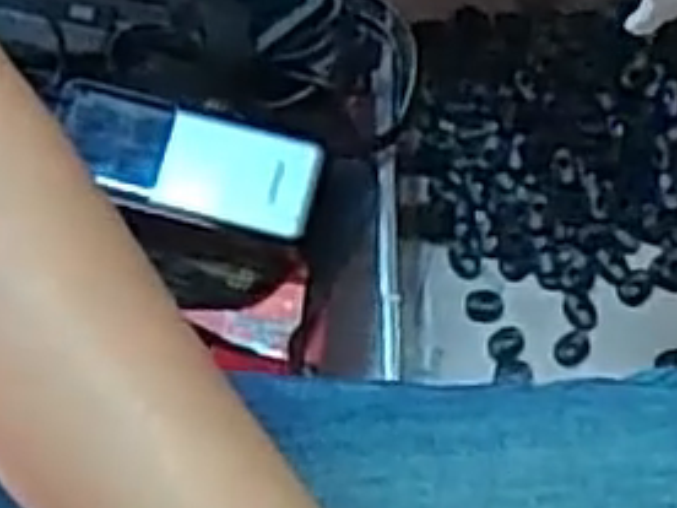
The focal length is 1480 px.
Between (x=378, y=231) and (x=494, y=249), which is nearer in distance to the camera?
(x=378, y=231)

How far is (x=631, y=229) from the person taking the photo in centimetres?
85.1

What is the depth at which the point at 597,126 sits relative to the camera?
853 mm

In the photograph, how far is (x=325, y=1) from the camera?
27.25 inches

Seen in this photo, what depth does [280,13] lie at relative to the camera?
2.282 ft

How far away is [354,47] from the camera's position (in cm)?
69.3

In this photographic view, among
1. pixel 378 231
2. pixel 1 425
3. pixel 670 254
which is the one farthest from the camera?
pixel 670 254

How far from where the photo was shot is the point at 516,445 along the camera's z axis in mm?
460

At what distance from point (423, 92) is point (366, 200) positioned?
165mm

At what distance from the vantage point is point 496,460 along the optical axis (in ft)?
1.498

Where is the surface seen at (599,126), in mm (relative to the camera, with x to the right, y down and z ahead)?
(152, -74, 853)

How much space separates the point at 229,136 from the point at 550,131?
0.814ft

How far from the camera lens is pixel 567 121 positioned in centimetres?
85.6

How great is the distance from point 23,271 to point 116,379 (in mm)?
30

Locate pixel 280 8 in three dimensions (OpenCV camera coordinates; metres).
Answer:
(-0.027, -0.116, 0.697)

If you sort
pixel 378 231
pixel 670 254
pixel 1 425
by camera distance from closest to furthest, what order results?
pixel 1 425 → pixel 378 231 → pixel 670 254

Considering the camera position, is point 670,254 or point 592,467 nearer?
point 592,467

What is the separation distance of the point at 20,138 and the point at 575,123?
22.75 inches

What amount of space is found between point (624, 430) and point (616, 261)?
39.5 centimetres

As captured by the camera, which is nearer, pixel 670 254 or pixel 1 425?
pixel 1 425

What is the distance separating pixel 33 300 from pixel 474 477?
197 mm

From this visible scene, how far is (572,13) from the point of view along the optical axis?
0.871 meters

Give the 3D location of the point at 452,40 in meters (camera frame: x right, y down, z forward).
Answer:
(0.067, -0.126, 0.867)
